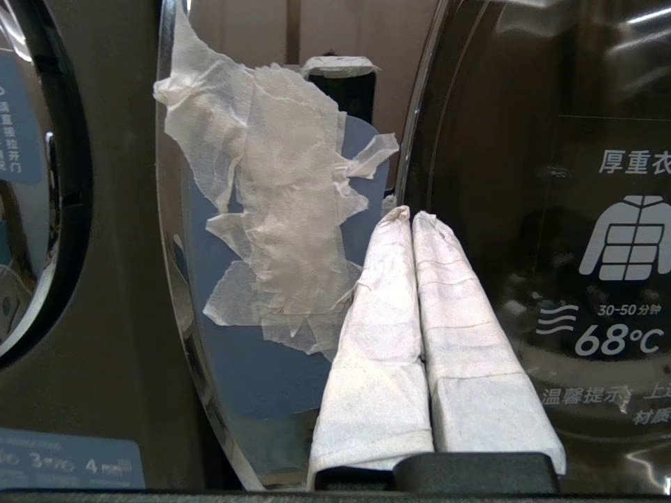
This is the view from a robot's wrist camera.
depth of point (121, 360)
44.5 cm

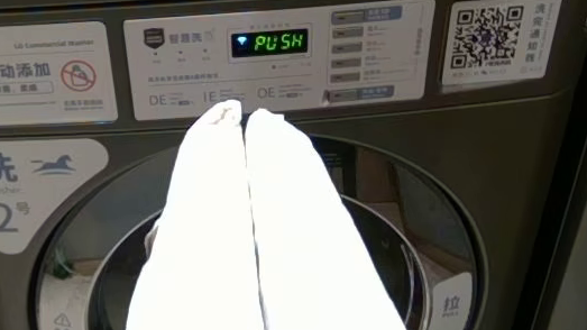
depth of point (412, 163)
80.0 cm

